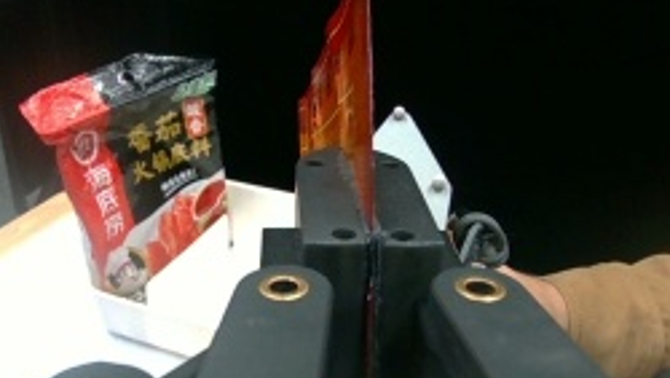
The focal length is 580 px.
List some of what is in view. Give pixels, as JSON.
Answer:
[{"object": "red-orange pouch", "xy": [349, 73]}]

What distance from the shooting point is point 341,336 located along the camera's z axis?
90 millimetres

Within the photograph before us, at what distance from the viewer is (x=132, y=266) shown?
45.3cm

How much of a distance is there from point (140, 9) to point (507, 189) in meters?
0.85

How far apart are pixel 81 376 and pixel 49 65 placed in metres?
1.51

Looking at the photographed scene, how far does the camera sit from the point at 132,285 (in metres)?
0.46

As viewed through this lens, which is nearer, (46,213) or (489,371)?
(489,371)

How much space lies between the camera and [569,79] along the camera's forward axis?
83.6 cm

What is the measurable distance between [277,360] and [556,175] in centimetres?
89.3

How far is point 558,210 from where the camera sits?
90.6 centimetres

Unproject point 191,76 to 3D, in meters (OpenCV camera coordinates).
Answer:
(-0.112, -0.087, 0.453)

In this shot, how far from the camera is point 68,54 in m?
1.37

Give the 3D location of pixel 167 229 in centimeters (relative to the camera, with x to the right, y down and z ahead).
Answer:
(-13.8, 3.3, 47.2)

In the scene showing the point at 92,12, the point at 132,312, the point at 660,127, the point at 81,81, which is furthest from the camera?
the point at 92,12

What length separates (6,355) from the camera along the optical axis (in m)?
0.45

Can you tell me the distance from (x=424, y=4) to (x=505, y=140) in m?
0.24

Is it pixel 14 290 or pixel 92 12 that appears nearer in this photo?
pixel 14 290

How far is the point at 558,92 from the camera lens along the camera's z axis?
0.85 m
